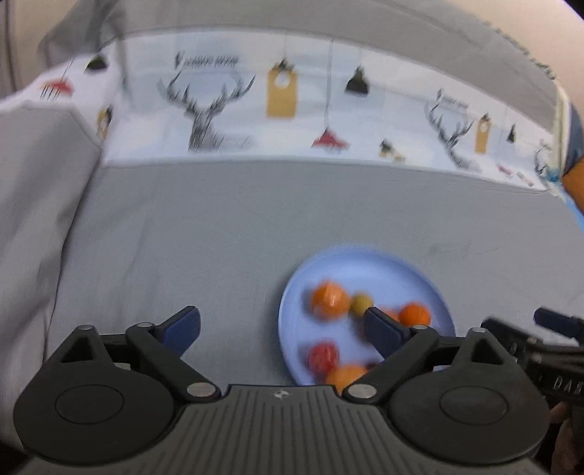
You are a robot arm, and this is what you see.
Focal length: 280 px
Would the plate at column 365, row 263 be more than 51 cm from the camera in this shot?
Options: Yes | No
No

From this vantage point, how far off is the surface at column 319, row 224?
Options: 7.9 cm | 17.2 cm | 37.3 cm
37.3 cm

How far is the plate at column 365, row 263 located from the surface at column 134, row 46?
Options: 56.7 cm | 27.6 cm
56.7 cm

20 cm: is the surface at column 138, row 214 farther than that from the camera?
Options: No | Yes
Yes

